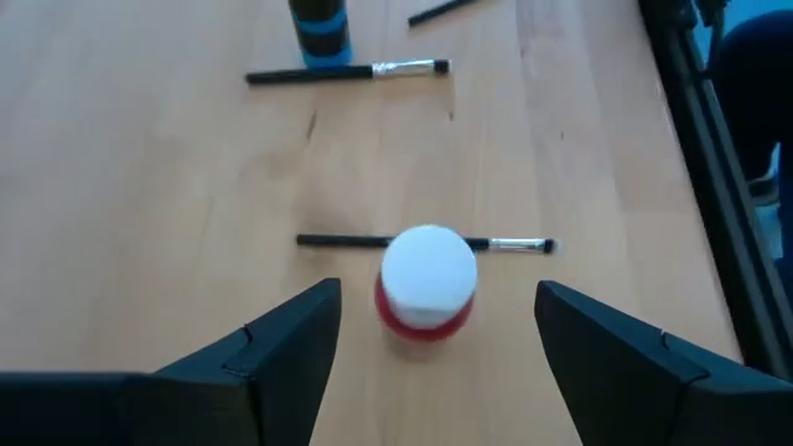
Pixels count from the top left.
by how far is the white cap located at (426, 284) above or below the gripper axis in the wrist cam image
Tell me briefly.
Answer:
Should be 2 mm up.
